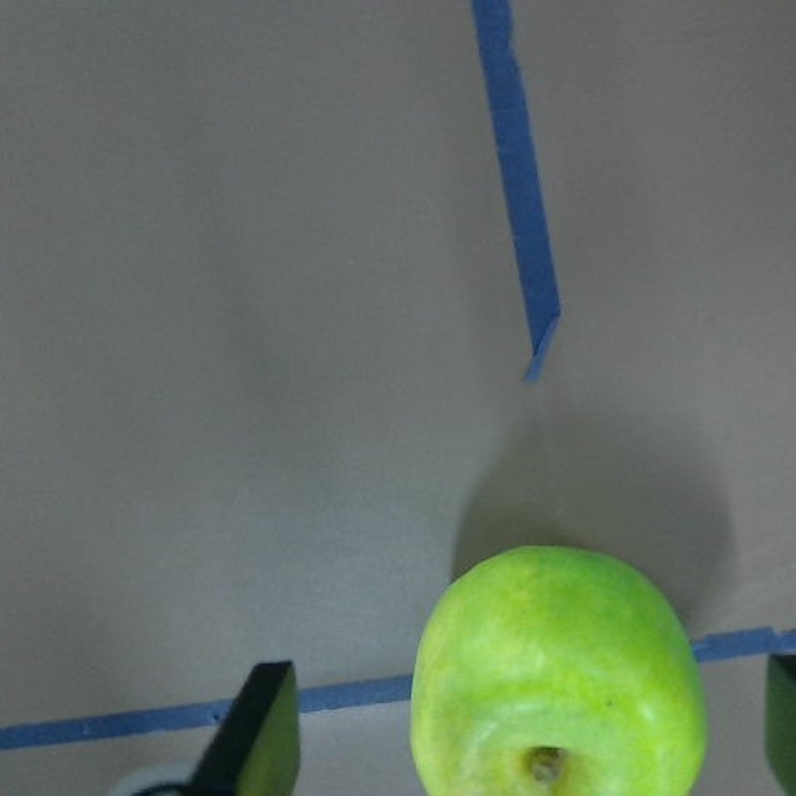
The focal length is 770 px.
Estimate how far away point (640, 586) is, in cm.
20.6
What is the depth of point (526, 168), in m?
0.206
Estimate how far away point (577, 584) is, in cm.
19.5
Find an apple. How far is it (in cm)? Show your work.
Position in the image: (556, 687)
Edge pixels: (415, 670), (697, 670)
Span in pixels = 697 − 415 = 282 px
Physical span ≈ 7.2 cm
Distance = focal length × physical span ÷ span in pixels = 770 × 7.2 ÷ 282 = 19.7 cm
